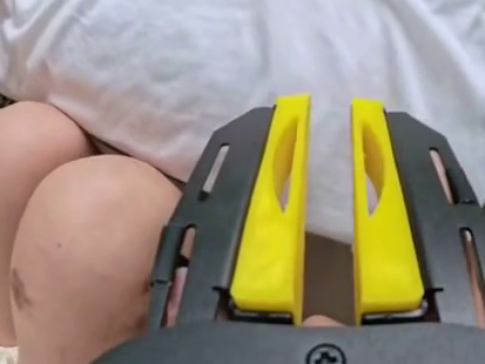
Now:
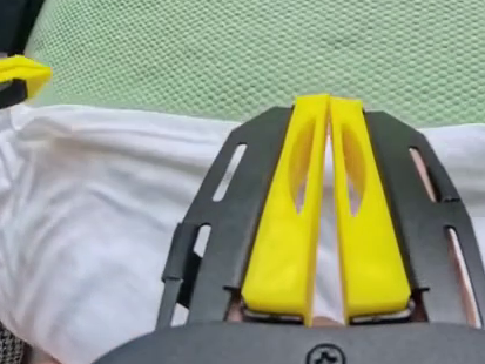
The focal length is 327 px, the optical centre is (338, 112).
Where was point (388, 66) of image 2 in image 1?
out of view
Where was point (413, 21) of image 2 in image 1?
out of view
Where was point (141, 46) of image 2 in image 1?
out of view
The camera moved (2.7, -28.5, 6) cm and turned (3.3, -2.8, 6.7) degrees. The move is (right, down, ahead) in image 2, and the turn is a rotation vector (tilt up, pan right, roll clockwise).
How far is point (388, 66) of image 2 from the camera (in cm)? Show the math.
In image 1: out of view, so can't triangulate
Depth ≈ 28.4 cm
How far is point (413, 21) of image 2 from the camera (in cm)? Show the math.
In image 1: out of view, so can't triangulate
Depth ≈ 29.5 cm
